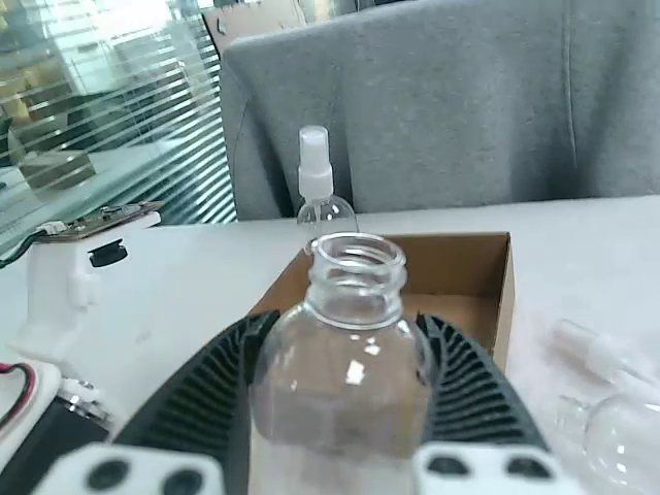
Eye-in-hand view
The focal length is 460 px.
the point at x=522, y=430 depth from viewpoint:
8.3 centimeters
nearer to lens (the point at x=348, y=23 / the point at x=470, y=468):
The point at x=470, y=468
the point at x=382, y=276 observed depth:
9.9 centimeters
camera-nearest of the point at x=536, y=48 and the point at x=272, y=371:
The point at x=272, y=371
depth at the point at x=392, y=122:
45.8 centimeters
